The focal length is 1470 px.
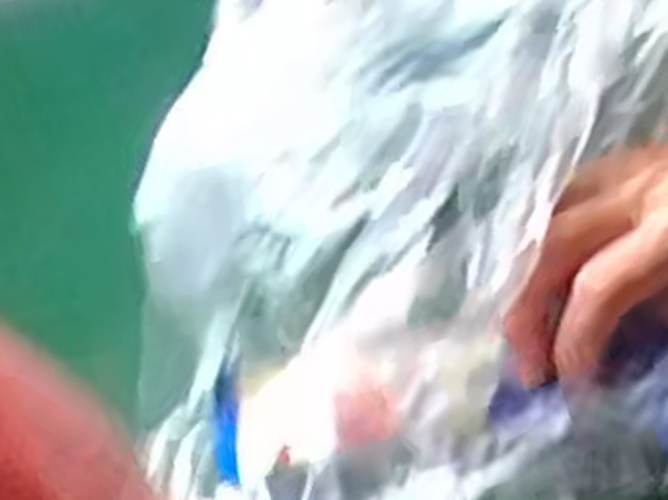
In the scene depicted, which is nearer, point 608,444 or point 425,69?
point 608,444

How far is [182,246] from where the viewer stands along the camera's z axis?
0.477 m

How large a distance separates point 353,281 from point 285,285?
1.42 inches

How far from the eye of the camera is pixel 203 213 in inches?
18.76

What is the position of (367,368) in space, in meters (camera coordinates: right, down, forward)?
(0.011, 0.039, 0.480)

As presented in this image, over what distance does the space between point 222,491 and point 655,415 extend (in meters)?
0.137

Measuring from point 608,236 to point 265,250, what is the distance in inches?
4.62

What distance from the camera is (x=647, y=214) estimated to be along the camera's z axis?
465mm

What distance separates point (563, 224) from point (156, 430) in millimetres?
148

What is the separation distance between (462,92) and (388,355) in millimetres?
116

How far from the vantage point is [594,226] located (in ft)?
1.522

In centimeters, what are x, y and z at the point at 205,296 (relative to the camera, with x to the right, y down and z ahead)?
(-4.2, 1.5, 48.5)

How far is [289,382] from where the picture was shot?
48.7 centimetres

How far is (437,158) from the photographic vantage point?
467 mm

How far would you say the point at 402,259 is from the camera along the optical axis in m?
0.476

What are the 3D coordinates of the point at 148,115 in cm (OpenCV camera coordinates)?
(-9.5, -6.9, 76.0)

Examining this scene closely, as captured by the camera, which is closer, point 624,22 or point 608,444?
point 608,444

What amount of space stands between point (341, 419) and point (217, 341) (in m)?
0.049

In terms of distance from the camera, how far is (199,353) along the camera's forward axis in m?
0.486

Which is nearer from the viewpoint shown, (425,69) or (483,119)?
(483,119)

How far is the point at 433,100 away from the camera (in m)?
0.537
